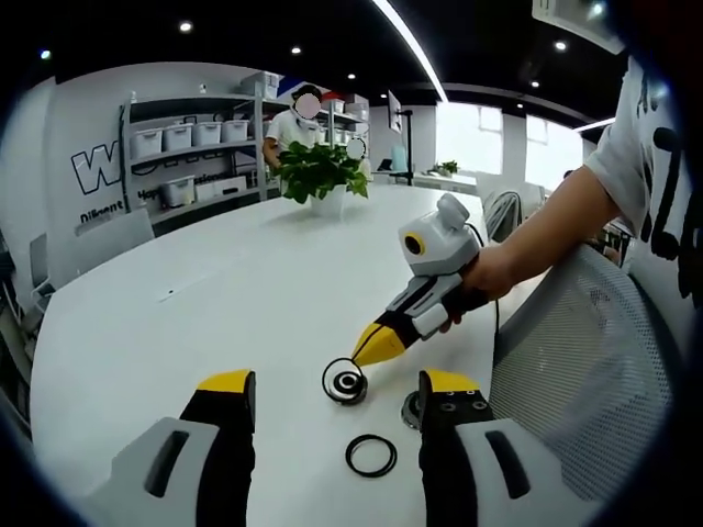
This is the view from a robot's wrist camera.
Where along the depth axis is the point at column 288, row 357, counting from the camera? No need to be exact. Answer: 11 inches.
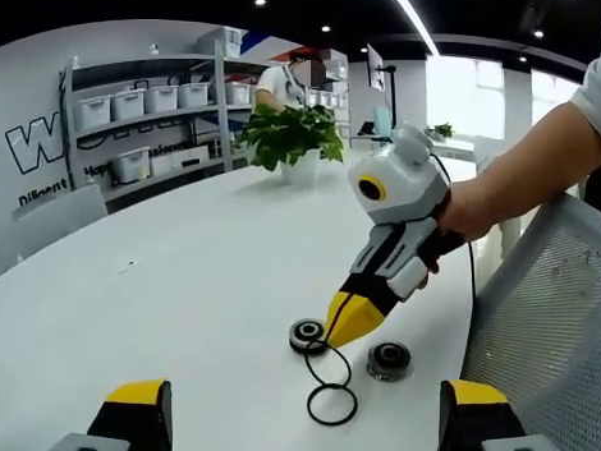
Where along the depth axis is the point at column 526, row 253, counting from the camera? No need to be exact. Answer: 10 inches.
